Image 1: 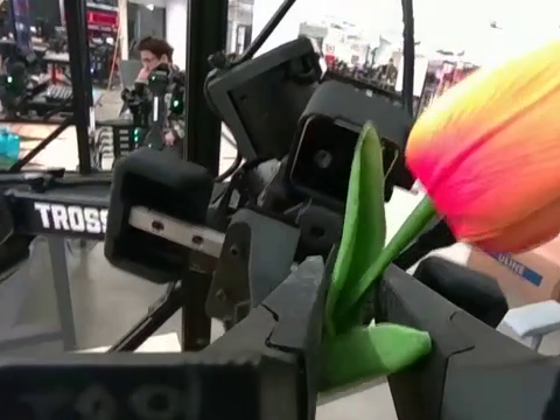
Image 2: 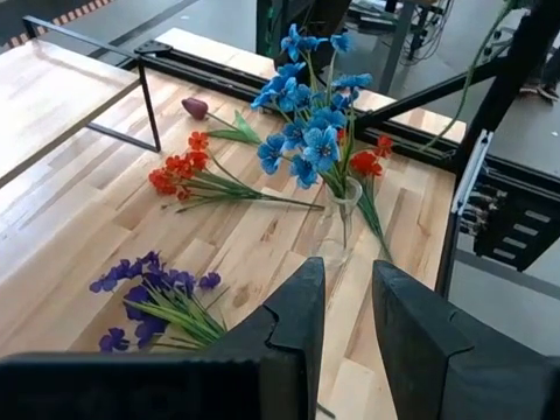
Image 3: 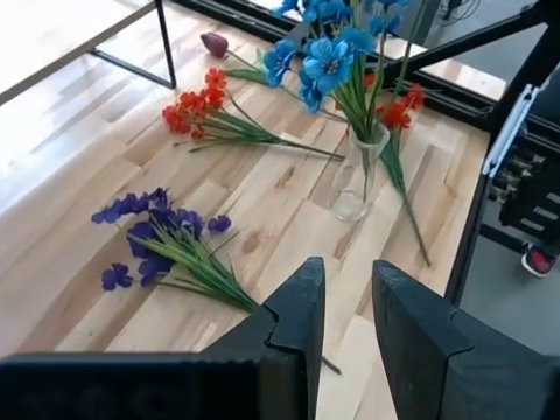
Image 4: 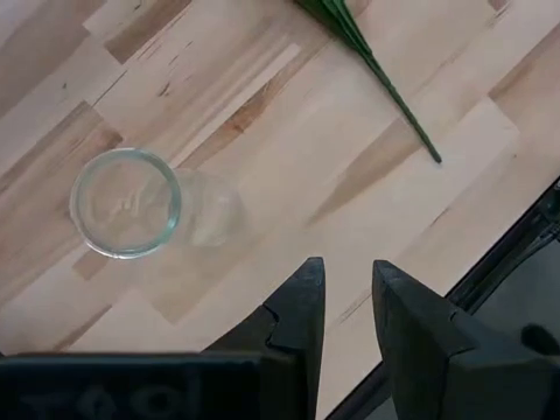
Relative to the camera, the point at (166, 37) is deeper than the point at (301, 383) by 241 mm.
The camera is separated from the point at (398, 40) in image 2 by 1579 mm.
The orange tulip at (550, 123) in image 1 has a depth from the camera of 68 mm.
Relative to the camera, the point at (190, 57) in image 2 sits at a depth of 881 mm.
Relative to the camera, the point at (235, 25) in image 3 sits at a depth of 770 mm.
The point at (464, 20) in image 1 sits 3809 mm from the camera.
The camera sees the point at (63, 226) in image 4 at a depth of 309 mm.
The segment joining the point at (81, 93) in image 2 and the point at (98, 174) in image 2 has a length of 148 mm.
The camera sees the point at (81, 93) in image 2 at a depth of 550 mm.
